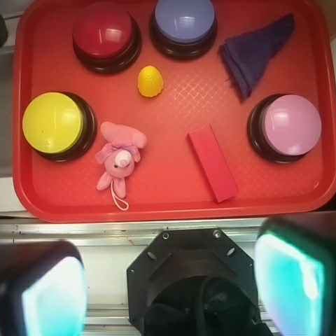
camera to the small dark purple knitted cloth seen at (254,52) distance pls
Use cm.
~28.8 cm
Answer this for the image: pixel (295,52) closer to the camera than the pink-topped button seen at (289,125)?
no
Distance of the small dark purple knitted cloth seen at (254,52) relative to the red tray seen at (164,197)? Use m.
~0.217 m
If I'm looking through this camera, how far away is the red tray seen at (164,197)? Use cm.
~28.7 cm
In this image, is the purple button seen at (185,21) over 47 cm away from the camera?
no
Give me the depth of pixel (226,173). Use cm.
~27.9 cm
